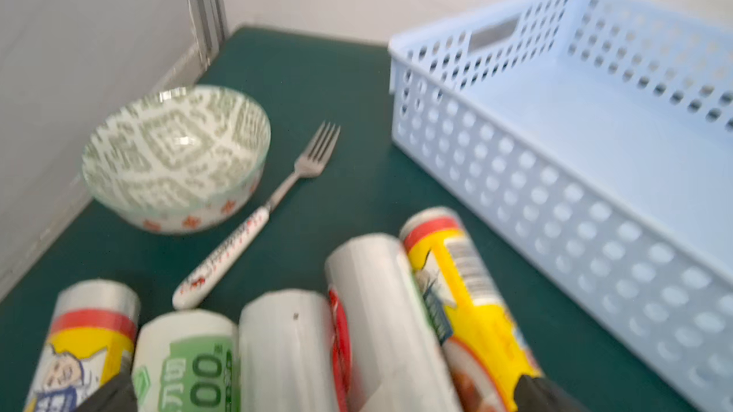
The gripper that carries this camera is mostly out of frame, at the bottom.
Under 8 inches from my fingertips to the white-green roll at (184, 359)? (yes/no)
Yes.

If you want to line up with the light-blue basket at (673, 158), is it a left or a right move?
Right.

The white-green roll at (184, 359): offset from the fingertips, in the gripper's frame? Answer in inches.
2.4 inches left, 1.8 inches down and 2.0 inches forward.

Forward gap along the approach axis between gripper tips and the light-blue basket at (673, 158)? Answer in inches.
About 9.2 inches.

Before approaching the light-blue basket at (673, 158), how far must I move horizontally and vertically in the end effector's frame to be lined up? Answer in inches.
11.2 inches right and 1.6 inches down.

